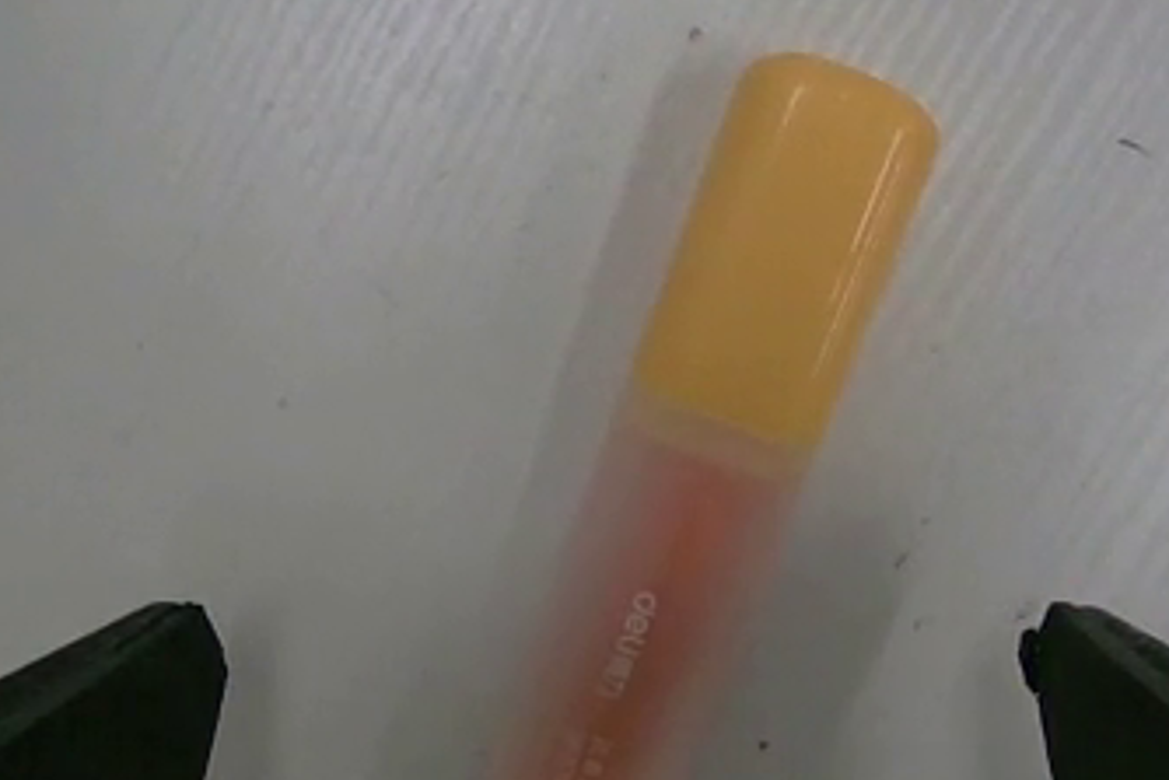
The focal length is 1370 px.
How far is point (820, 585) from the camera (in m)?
0.170
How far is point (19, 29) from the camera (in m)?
0.152
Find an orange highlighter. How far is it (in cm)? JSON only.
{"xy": [820, 166], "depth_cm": 14.3}
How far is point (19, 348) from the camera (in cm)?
15.9
